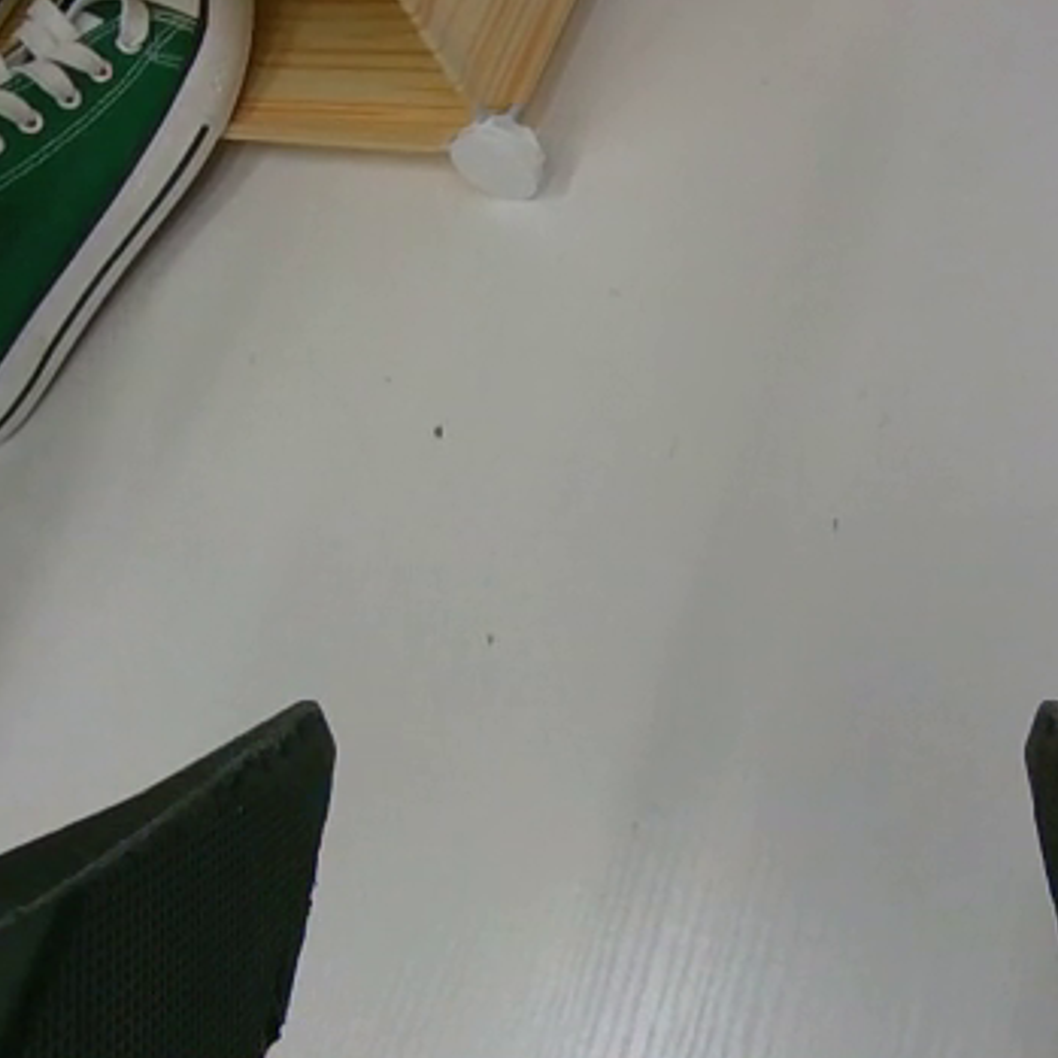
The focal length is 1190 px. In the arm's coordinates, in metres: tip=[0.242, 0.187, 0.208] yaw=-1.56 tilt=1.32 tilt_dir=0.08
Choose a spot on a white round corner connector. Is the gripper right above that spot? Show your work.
White round corner connector: pixel (495, 153)
Where the gripper would land: (894, 942)
Offset right in the picture ≈ -0.122 m
Offset up in the picture ≈ 0.291 m
Picture right, in the arm's axes = (cos(yaw), sin(yaw)) = (cos(-1.56), sin(-1.56)) = (0.011, -1.000)
Picture up, in the arm's axes = (-sin(yaw), cos(yaw)) = (1.000, 0.011)
Move = offset right * picture right + offset up * picture up = -0.122 * (0.011, -1.000) + 0.291 * (1.000, 0.011) = (0.290, 0.125) m
Target = tip + move = (0.242, 0.187) + (0.290, 0.125) = (0.532, 0.312) m
Distance to move = sqrt(0.290^2 + 0.125^2) = 0.316 m
Lined up (within 0.02 m)? 0.316 >= 0.02, so no
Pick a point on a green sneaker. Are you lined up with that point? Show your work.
Green sneaker: pixel (22, 183)
Where the gripper would land: (894, 942)
Offset right in the picture ≈ -0.312 m
Offset up in the picture ≈ 0.298 m
Picture right, in the arm's axes = (cos(yaw), sin(yaw)) = (cos(-1.56), sin(-1.56)) = (0.011, -1.000)
Picture up, in the arm's axes = (-sin(yaw), cos(yaw)) = (1.000, 0.011)
Move = offset right * picture right + offset up * picture up = -0.312 * (0.011, -1.000) + 0.298 * (1.000, 0.011) = (0.295, 0.315) m
Target = tip + move = (0.242, 0.187) + (0.295, 0.315) = (0.537, 0.502) m
Distance to move = sqrt(0.295^2 + 0.315^2) = 0.432 m
Lined up (within 0.02 m)? 0.432 >= 0.02, so no
